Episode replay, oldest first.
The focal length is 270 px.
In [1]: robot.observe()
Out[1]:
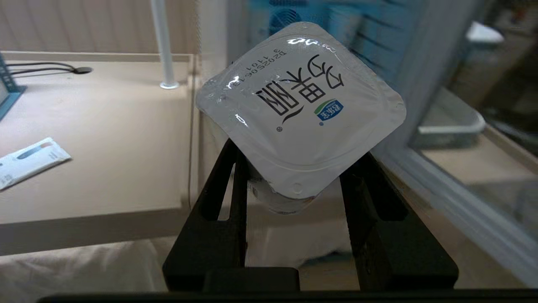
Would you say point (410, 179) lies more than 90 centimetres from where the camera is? Nope.
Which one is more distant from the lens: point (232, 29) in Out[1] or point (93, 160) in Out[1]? Point (93, 160) in Out[1].
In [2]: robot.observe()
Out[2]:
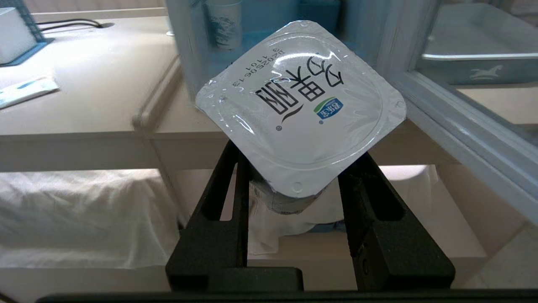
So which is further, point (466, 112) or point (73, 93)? Point (73, 93).
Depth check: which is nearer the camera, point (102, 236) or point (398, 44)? Point (398, 44).
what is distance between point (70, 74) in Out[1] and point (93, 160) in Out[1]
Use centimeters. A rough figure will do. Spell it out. Forty-six centimetres.
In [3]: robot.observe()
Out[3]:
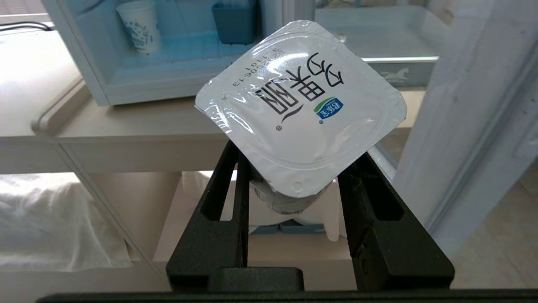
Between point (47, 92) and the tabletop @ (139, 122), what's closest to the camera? The tabletop @ (139, 122).
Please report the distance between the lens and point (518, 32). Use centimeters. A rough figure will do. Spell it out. Twelve centimetres.
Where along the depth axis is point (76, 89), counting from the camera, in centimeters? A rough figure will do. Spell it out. Fifty-four centimetres.
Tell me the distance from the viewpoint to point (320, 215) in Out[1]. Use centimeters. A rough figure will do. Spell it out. Fifty-nine centimetres.
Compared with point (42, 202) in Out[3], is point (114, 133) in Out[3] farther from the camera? Nope.
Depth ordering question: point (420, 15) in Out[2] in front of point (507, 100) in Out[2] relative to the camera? Yep.
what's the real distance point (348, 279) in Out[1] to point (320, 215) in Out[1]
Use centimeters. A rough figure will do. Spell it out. Forty-eight centimetres.
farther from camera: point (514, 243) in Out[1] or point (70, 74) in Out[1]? Point (70, 74) in Out[1].
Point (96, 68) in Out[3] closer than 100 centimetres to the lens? Yep.
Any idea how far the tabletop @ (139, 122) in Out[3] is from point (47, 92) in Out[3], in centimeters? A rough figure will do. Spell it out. Twenty-seven centimetres.
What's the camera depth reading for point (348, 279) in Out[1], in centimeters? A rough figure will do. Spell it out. Ninety-four centimetres.
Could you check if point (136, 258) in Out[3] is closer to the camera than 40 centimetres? Nope.
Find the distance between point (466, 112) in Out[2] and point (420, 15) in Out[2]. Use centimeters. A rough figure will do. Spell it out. Fifteen centimetres.
